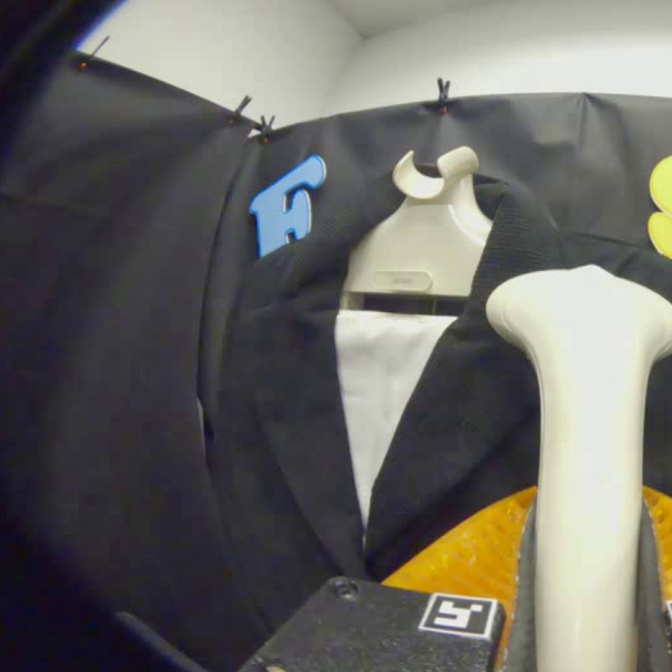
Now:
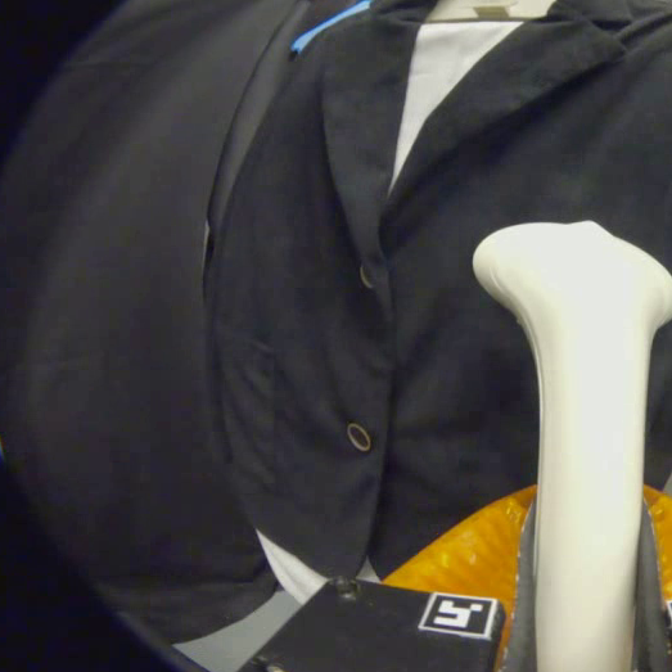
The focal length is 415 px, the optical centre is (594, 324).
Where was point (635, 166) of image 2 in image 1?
hidden
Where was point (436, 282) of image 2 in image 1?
hidden
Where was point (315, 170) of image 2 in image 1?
[287, 496]
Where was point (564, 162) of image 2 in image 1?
hidden
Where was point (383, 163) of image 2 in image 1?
[349, 509]
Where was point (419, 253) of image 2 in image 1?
hidden
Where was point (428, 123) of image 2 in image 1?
[376, 485]
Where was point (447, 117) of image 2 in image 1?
[393, 481]
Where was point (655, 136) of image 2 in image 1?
hidden
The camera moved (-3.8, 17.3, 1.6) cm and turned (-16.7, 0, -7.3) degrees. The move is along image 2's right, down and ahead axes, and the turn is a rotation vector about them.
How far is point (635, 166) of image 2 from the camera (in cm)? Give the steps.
Same point in image 1: hidden, so can't triangulate
Estimated depth ≈ 23.2 cm
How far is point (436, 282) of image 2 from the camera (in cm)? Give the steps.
Same point in image 1: hidden, so can't triangulate
Estimated depth ≈ 23.2 cm
